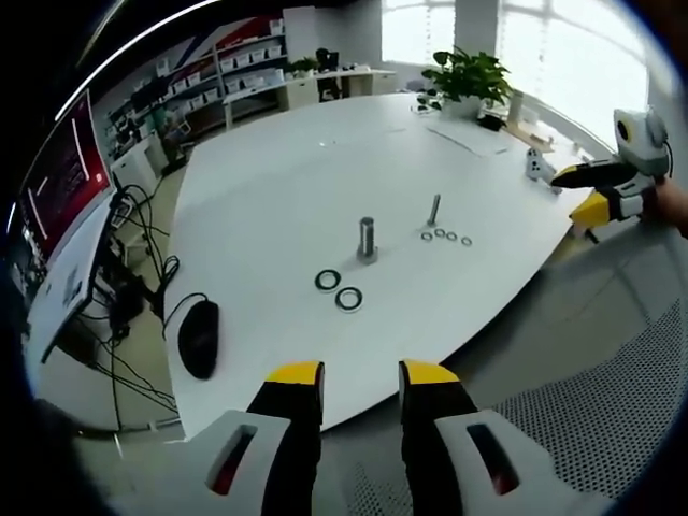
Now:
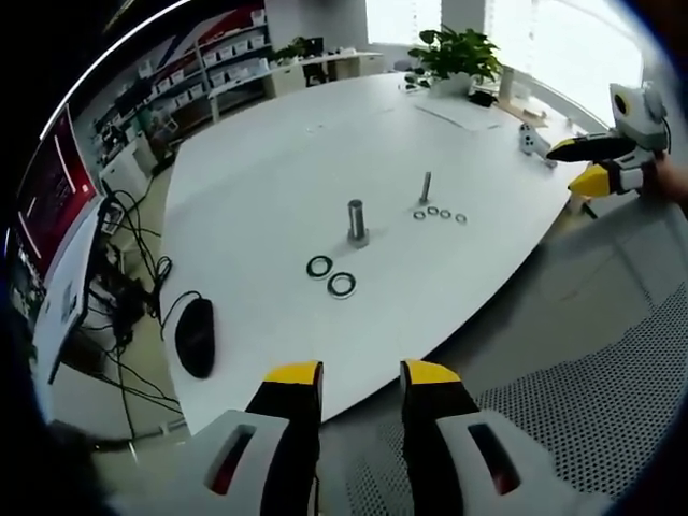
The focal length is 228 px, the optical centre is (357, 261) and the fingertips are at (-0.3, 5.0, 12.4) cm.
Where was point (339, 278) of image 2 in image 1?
[347, 292]
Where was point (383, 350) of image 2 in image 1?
[385, 364]
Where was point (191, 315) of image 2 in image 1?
[197, 317]
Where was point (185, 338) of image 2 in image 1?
[189, 338]
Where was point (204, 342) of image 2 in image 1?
[208, 344]
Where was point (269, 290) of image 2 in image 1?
[276, 299]
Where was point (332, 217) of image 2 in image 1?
[342, 233]
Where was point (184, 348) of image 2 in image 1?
[186, 349]
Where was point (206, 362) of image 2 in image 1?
[208, 364]
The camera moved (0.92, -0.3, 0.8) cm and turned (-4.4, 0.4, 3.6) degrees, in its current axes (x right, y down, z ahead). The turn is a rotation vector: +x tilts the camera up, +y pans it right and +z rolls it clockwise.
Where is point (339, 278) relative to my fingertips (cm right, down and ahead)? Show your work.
In image 1: (347, 292)
Lens distortion: small
Corrected for the turn = (347, 292) rotated by (4.4, -0.4, -3.6) degrees = (347, 275)
Disparity in x = 347 − 339 = 8 px, too small to triangulate
Depth by eye ≈ 28.7 cm
Right of the camera = (x − centre x) × depth / focal length = (339 − 357) × 28.7 / 228 = -2.3 cm
Down from the camera = (y − centre y) × depth / focal length = (278 − 261) × 28.7 / 228 = 2.1 cm
From the fingertips = (right, down, depth) − fingertips = (-2.3, 2.1, 28.7) − (-0.3, 5.0, 12.4) = (-2.0, -2.9, 16.3) cm
Would the fingertips close on that exact spot? no
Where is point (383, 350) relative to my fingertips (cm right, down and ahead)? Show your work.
In image 1: (385, 364)
Lens distortion: small
Corrected for the turn = (385, 364) rotated by (4.4, -0.4, -3.6) degrees = (388, 342)
Disparity in y = 342 − 350 = -8 px, too small to triangulate
Depth by eye ≈ 23.4 cm
Right of the camera ≈ 2.8 cm
Down from the camera ≈ 9.7 cm
From the fingertips = (right, down, depth) − fingertips = (2.8, 9.7, 23.4) − (-0.3, 5.0, 12.4) = (3.1, 4.7, 11.0) cm
Would the fingertips close on that exact spot? no
